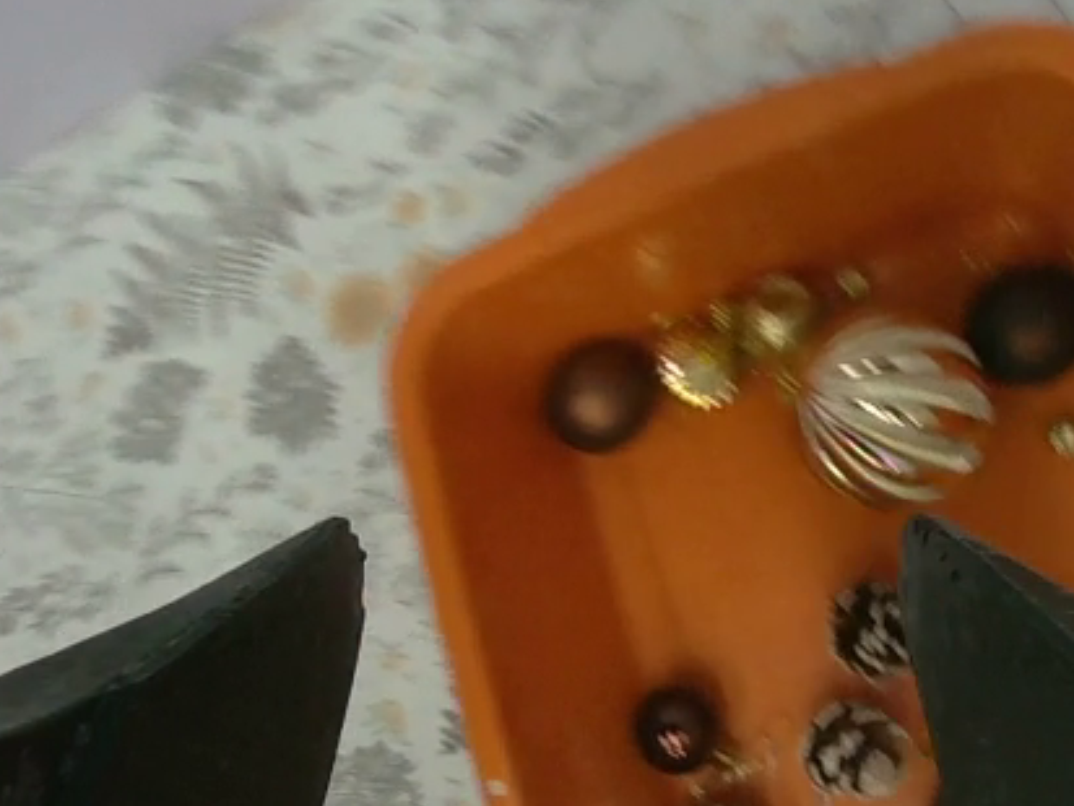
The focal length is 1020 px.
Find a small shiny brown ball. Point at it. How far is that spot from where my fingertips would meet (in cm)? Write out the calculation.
Where the fingertips would meet: pixel (624, 549), depth ≈ 14.9 cm
Small shiny brown ball: pixel (602, 391), depth ≈ 42.6 cm
Ahead = object depth − fingertip depth = 42.6 − 14.9 = 27.7 cm
Right of the fingertips ≈ -1.3 cm
Down from the fingertips ≈ -3.0 cm
Total distance = √(ahead² + right² + down²) = √(27.7² + (-1.3)² + (-3.0)²) = 27.9 cm
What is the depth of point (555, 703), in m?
0.39
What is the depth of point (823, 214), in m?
0.39
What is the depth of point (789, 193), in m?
0.37
